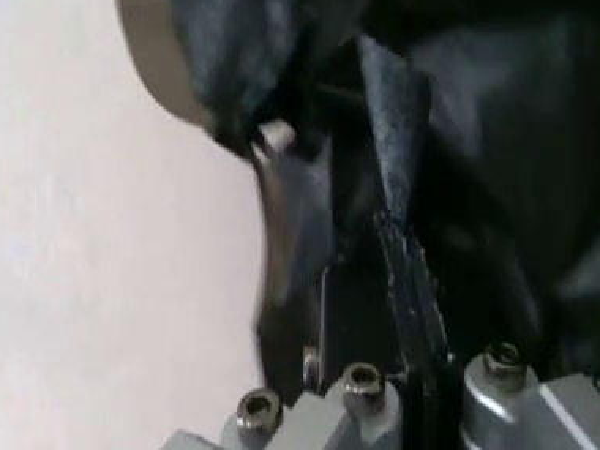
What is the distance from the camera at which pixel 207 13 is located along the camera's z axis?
13.2 centimetres

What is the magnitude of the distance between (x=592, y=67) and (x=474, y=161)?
2.9 centimetres

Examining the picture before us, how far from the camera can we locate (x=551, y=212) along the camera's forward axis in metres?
0.116

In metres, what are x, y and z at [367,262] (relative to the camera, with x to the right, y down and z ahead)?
(0.016, 0.007, 0.119)

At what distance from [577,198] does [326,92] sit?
6.1cm

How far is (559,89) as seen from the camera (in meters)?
0.109

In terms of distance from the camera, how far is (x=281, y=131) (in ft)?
0.422

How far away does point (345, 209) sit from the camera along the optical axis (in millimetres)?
122

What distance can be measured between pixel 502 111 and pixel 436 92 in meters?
0.015

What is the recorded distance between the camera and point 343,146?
122 mm

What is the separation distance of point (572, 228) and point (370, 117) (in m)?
0.051

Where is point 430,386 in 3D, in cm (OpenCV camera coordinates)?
(2.4, 2.2, 9.3)

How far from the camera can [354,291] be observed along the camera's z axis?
0.112 metres

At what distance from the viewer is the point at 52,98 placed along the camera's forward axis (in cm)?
23.3

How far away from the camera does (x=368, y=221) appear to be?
0.398ft

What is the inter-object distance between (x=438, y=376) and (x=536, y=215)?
0.045 meters

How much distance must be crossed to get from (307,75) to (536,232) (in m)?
0.062

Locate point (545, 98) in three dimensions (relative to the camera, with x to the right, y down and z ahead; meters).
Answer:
(0.055, -0.021, 0.110)
